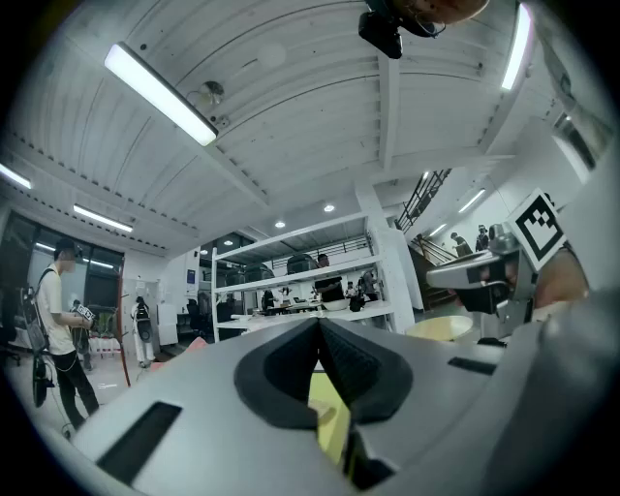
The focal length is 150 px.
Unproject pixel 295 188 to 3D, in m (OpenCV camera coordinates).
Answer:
(-0.258, -0.944, 2.237)

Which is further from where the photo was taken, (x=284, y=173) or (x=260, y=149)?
(x=284, y=173)

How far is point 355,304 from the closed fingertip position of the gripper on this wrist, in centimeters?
118.8

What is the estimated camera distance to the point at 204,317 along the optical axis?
11.130ft

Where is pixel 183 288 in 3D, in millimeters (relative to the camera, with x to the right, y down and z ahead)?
(-3804, 1213, 3435)

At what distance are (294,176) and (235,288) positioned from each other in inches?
67.14

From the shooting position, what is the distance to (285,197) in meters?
2.257

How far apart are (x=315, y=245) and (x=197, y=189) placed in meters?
1.961

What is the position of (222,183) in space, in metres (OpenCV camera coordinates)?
(-1.306, -0.930, 1.839)

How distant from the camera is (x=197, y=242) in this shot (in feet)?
9.342

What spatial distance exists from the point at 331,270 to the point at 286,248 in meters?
0.793

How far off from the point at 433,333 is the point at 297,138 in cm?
233.8

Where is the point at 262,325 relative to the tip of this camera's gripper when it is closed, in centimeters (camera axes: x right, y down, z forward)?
(-48.6, 69.1, 115.4)

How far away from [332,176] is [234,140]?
55.37 inches

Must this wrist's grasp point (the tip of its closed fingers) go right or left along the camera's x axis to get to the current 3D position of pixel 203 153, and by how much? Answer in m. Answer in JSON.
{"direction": "left", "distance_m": 1.108}

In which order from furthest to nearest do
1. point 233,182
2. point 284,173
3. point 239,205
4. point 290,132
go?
point 239,205 > point 284,173 > point 233,182 > point 290,132

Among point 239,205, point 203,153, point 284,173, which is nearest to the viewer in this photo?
point 203,153

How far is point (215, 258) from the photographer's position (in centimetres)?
168.4

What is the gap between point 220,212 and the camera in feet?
7.939

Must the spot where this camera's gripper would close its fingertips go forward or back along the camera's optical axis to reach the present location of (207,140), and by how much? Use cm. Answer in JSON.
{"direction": "forward", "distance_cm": 80.6}

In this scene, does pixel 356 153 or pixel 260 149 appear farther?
pixel 356 153

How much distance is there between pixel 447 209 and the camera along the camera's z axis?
375.9 centimetres

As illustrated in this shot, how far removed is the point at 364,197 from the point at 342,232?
65.1 cm

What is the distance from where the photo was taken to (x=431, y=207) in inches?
150.04

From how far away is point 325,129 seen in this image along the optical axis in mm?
1400

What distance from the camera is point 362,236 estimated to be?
5.922 feet

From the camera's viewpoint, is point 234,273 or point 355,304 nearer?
point 355,304
